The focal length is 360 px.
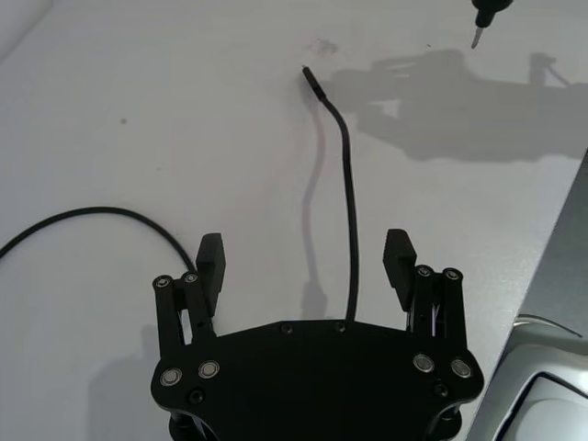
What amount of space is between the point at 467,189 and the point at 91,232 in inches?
11.42

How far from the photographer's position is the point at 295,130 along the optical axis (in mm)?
294

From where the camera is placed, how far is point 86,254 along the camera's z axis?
0.898ft

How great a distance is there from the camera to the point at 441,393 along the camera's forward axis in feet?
0.303

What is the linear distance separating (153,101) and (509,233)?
1.007 ft

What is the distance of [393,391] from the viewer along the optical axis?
0.304 ft

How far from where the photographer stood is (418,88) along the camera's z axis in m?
0.304

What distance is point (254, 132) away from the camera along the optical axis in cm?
29.6

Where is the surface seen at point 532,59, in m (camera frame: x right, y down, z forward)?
(0.207, -0.141, 0.310)

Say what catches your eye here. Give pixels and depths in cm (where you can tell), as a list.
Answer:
- tabletop [120, 83]: 32.6 cm
- data cable [349, 203]

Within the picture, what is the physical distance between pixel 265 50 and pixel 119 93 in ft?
0.447

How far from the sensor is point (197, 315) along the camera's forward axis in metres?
0.132

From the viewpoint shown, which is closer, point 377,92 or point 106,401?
point 106,401

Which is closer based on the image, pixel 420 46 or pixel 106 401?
pixel 106 401

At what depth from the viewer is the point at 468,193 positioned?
27.0 cm

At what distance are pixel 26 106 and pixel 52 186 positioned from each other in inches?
3.78

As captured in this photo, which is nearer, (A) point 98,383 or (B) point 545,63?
(A) point 98,383

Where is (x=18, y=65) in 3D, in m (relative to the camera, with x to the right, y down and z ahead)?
(-0.267, -0.153, 0.349)
